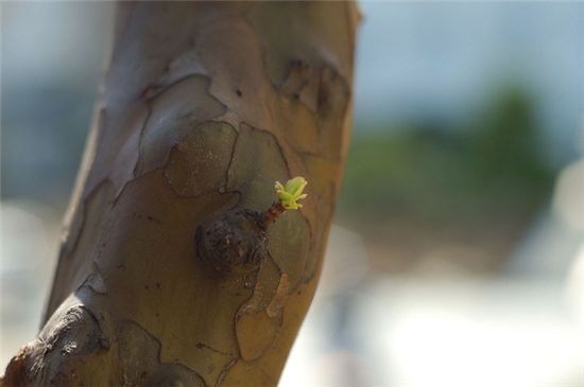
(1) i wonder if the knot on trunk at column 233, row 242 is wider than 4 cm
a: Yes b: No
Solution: b: No
